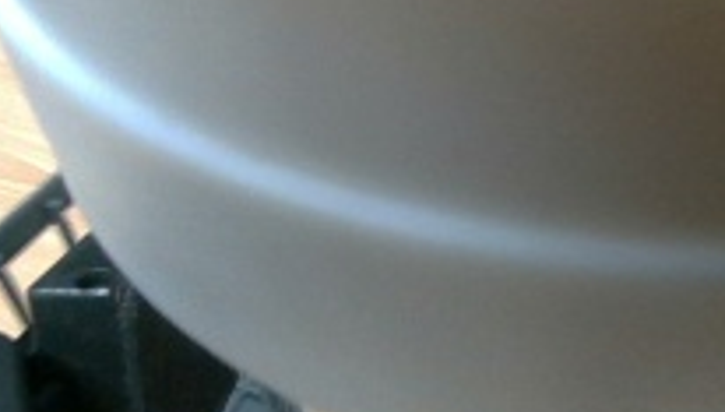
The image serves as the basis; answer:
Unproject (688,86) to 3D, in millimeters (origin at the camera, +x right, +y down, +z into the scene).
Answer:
(16, -6, 36)

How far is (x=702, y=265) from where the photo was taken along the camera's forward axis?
4.1cm

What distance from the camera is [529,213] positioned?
0.042m

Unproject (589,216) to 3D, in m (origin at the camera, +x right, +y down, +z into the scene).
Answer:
(0.012, 0.001, 0.041)

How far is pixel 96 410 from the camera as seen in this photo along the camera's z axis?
0.261 feet

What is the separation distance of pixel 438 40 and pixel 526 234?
0.012 meters

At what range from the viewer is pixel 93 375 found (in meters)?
0.078

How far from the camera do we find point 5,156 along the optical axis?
37.6cm

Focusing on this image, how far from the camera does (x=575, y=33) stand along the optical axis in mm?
36

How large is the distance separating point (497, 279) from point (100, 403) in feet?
0.164

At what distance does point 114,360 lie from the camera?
0.254 feet

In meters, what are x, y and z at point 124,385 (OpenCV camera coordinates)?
(-0.022, 0.017, 0.078)

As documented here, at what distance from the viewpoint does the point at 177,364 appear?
84 millimetres

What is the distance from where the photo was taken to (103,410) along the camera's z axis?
0.260 feet
